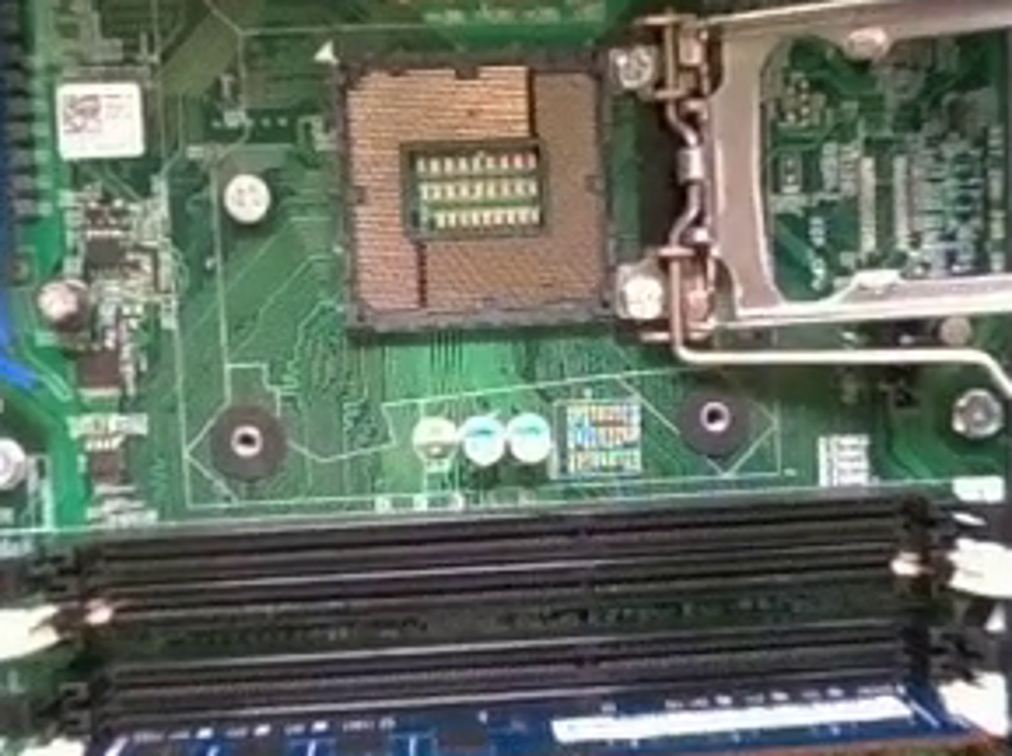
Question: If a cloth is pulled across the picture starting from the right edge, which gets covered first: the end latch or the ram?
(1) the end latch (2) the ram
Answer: (1)

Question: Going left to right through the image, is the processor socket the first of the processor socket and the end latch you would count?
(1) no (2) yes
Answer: (2)

